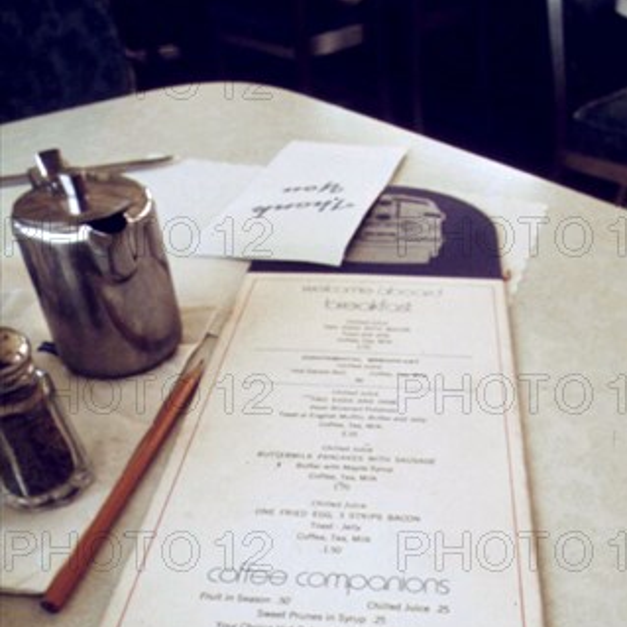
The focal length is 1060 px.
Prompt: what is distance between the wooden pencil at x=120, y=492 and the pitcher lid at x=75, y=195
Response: About 13.8 cm

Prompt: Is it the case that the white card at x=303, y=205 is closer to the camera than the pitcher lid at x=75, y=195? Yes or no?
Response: No

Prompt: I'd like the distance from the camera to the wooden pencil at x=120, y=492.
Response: About 44.8 cm

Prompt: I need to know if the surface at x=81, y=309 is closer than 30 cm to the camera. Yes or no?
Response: No

